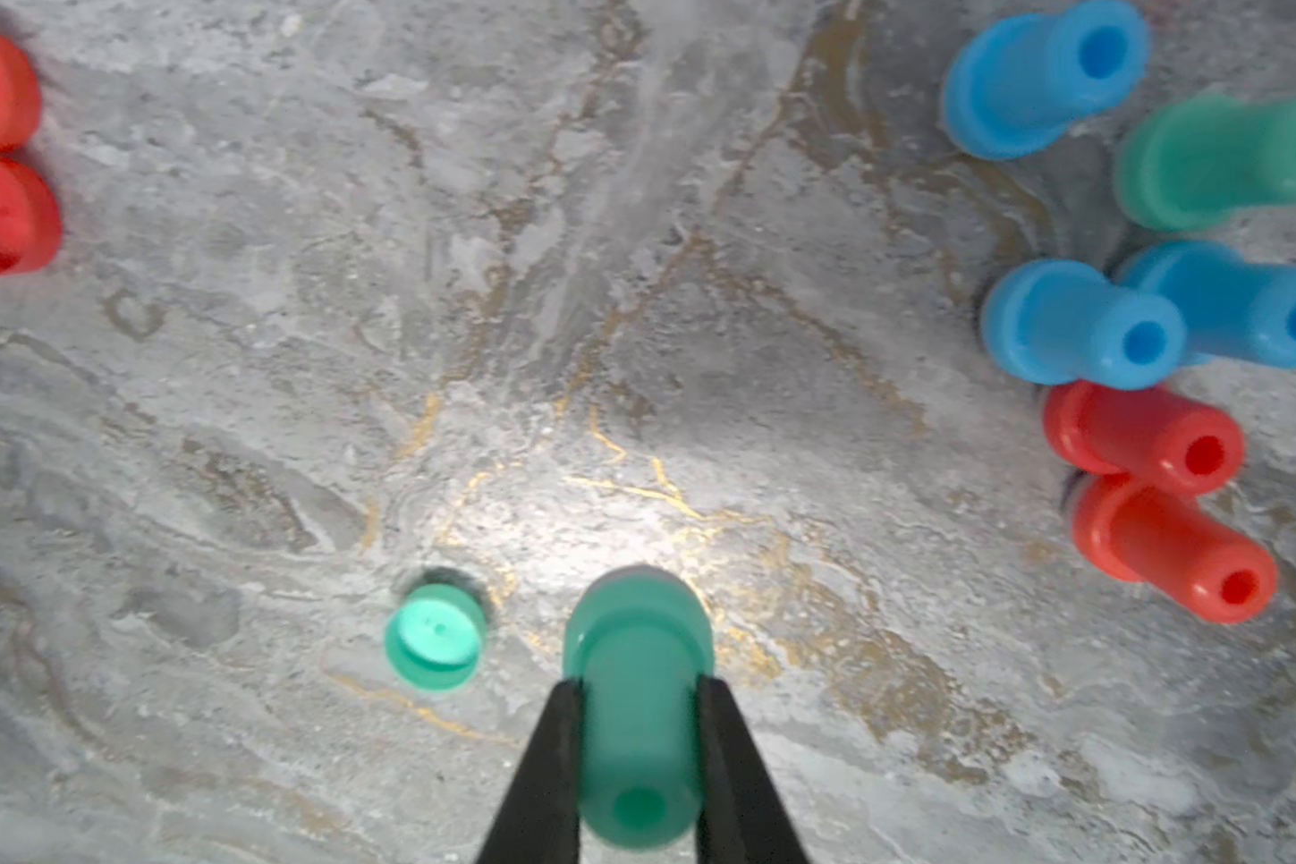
Operator: If the image were mirrored left-to-right, which side would the loose green cap located at (432, 638) be on relative to the green stamp, left or right?
Robot: Right
Operator: A tight bounding box around the loose green cap located at (432, 638) must grow to also include the green stamp. Which side edge has to be pushed outward, the right or left one?
Robot: Right
Operator: Subtracting the camera distance of the green stamp from that of the loose green cap located at (432, 638), is the result positive or negative?
Robot: Positive
